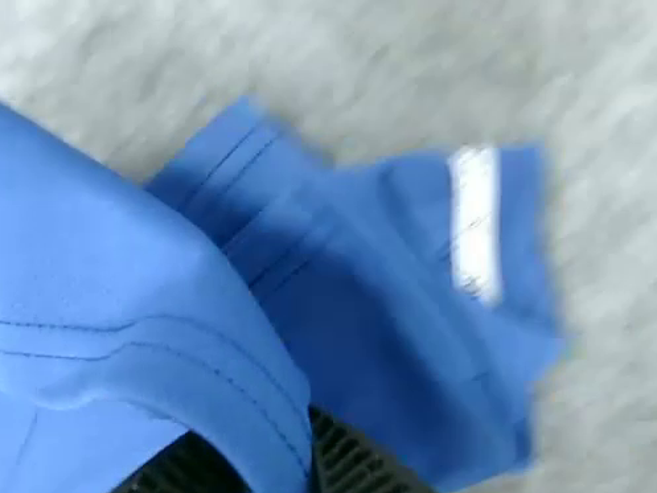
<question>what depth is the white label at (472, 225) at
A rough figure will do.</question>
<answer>I'd estimate 0.17 m.</answer>
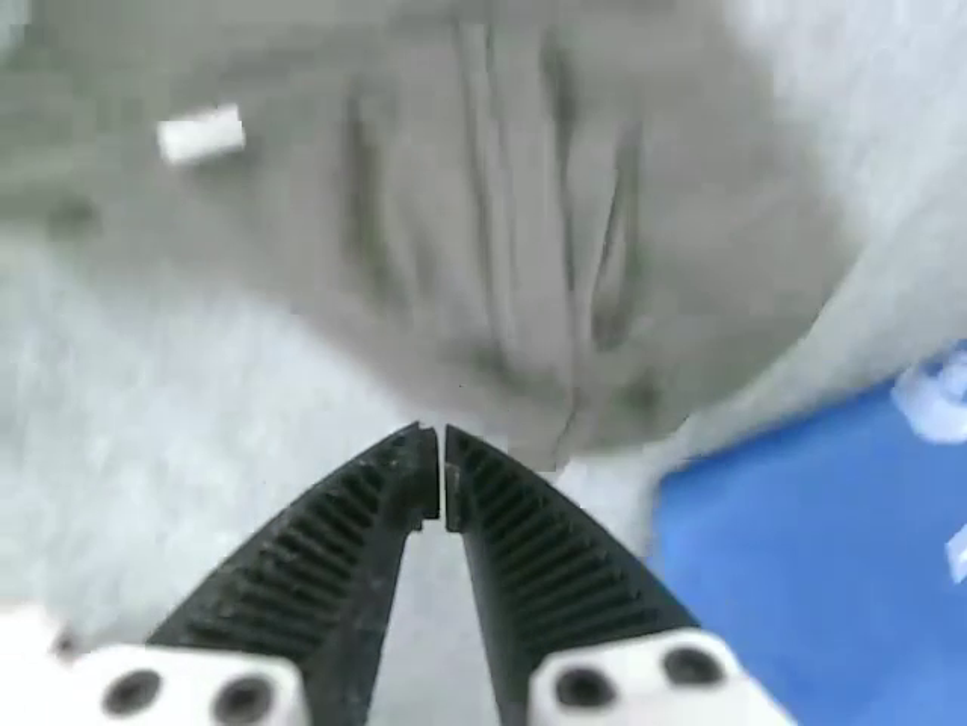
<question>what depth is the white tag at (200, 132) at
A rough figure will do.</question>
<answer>I'd estimate 0.18 m.</answer>
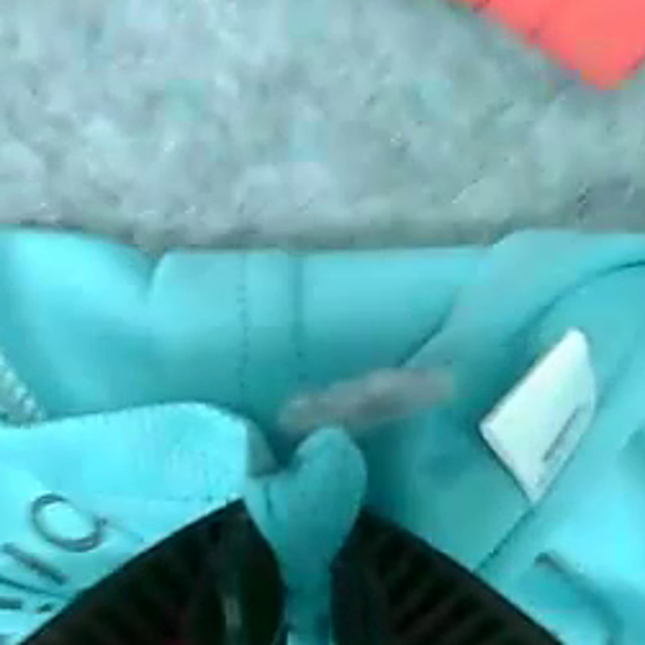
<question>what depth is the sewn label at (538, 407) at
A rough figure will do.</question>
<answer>I'd estimate 0.14 m.</answer>
